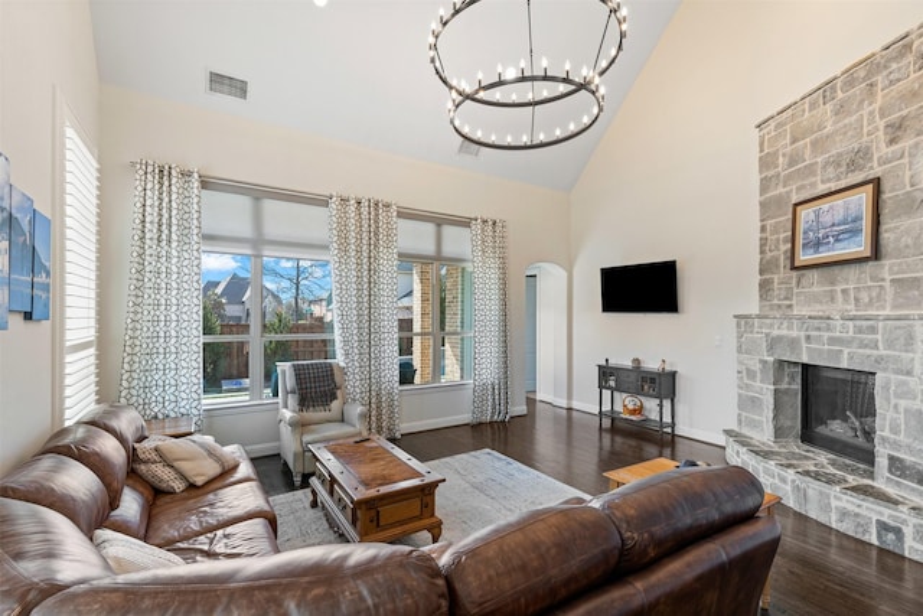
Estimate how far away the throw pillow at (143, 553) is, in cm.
147.1
